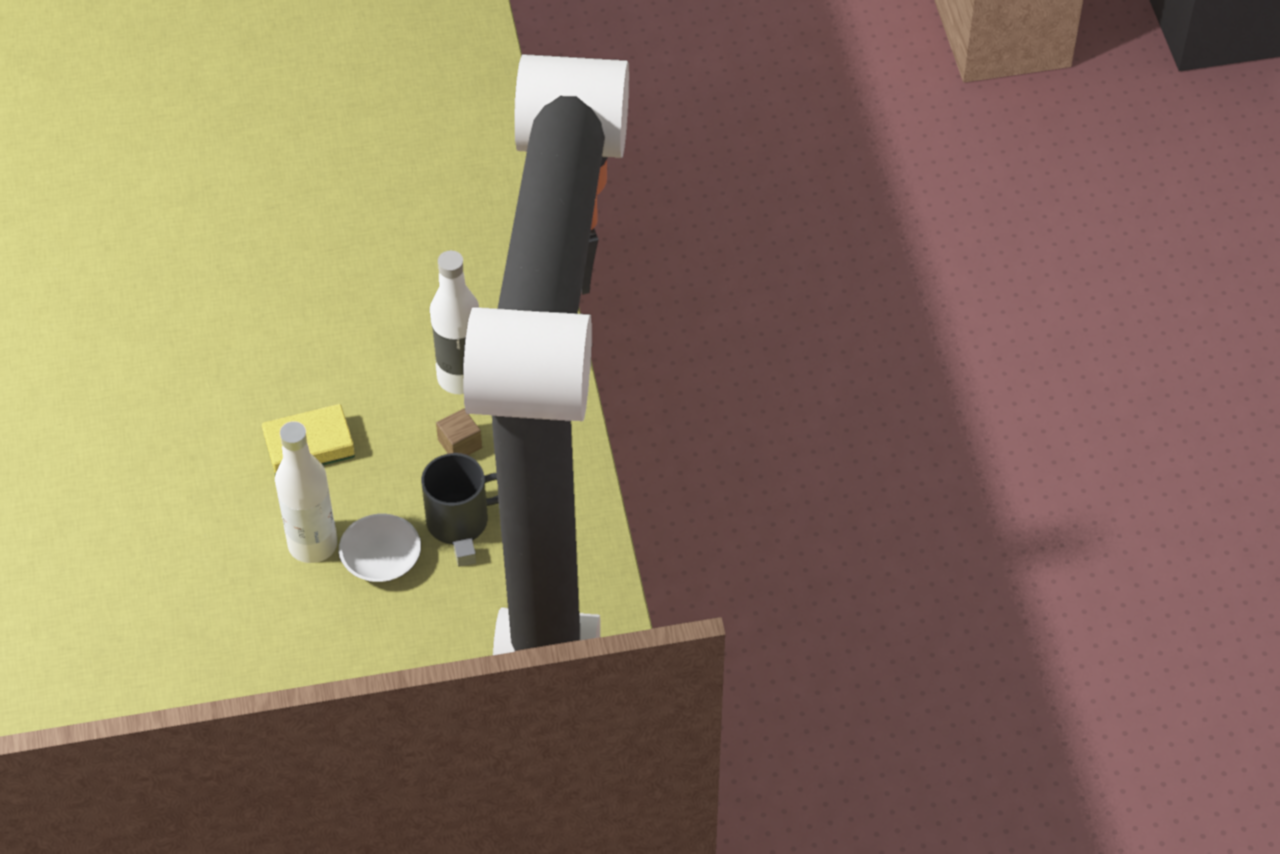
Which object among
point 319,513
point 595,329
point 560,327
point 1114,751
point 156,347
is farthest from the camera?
point 595,329

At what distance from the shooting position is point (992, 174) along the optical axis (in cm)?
458.4

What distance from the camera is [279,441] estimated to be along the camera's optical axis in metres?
3.426

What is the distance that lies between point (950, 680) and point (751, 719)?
11.70 inches

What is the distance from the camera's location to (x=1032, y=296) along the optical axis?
4434mm

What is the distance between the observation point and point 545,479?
9.009 feet

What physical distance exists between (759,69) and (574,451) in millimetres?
1450

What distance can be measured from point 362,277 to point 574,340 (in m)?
1.064

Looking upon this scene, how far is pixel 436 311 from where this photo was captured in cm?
339.3

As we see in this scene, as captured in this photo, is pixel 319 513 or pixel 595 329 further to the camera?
pixel 595 329

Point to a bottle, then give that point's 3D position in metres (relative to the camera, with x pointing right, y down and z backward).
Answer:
[451,321], at (-0.230, -0.129, -3.389)

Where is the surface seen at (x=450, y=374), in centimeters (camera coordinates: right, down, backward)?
(-23.7, -6.6, -347.4)

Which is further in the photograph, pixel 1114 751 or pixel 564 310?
pixel 1114 751

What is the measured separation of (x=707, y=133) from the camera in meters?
4.638

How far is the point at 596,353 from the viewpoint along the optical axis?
436.9 cm

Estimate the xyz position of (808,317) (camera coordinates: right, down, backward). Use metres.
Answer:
(0.268, -0.174, -4.410)

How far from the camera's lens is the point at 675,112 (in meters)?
4.666

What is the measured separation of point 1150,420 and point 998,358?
10.09 inches

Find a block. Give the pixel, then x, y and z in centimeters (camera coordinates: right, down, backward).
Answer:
(464, 552), at (-21.1, 15.1, -334.0)
